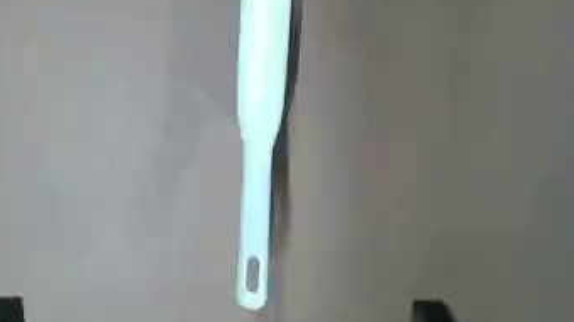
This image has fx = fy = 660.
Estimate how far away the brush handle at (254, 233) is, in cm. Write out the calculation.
Physical size ≈ 12.6 cm
Endpoints: (251, 309), (259, 150)
Size in pixels = √((259 - 251)² + (309 - 150)²) = 159 px
Distance from the camera = focal length × physical size / size in pixels = 660 × 12.6 / 159 = 52.3 cm
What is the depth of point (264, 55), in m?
0.52
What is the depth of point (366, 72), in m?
0.57
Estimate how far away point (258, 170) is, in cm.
53.7
